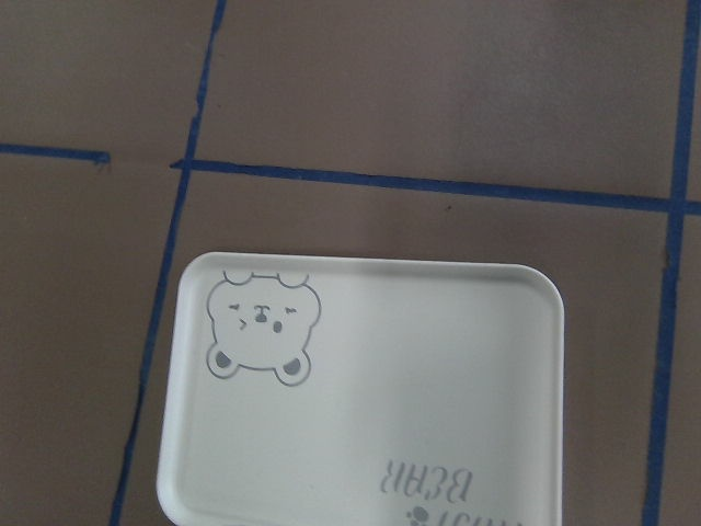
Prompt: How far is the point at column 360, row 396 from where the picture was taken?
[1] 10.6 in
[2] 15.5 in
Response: 2

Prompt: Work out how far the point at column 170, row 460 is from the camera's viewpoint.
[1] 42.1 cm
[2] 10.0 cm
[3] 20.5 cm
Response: 1

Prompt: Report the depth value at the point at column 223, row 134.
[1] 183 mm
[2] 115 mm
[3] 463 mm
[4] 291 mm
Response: 3

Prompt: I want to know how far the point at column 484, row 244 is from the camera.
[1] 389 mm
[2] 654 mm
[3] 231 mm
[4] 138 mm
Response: 1

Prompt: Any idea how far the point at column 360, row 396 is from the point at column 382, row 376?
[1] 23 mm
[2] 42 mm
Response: 1

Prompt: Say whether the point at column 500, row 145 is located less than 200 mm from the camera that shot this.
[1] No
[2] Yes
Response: 1

